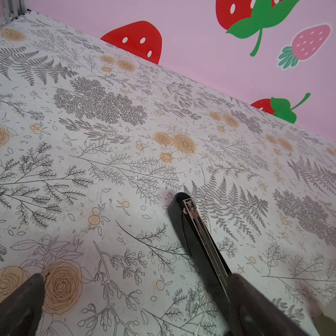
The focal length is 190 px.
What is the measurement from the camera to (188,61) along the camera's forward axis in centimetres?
51.0

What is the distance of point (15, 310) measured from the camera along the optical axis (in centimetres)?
6.1

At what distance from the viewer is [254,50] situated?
0.501 m

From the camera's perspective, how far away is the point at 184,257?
0.221 m

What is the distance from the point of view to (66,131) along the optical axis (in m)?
0.247

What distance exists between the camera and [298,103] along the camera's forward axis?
0.597 m

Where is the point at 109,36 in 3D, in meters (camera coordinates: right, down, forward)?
(-0.150, -0.308, 0.466)

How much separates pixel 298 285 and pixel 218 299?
0.141 metres

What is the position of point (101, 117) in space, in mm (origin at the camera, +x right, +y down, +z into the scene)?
(-108, -76, 293)

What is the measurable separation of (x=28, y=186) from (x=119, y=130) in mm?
151

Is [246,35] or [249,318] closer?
[249,318]

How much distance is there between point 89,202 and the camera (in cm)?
20.6

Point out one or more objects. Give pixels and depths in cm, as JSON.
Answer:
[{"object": "tabletop", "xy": [80, 146], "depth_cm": 24.3}]

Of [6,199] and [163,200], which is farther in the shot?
[163,200]

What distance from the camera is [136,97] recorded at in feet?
1.185

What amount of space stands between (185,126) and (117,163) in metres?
0.172

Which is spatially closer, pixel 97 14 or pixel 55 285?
pixel 55 285

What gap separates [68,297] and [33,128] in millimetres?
198
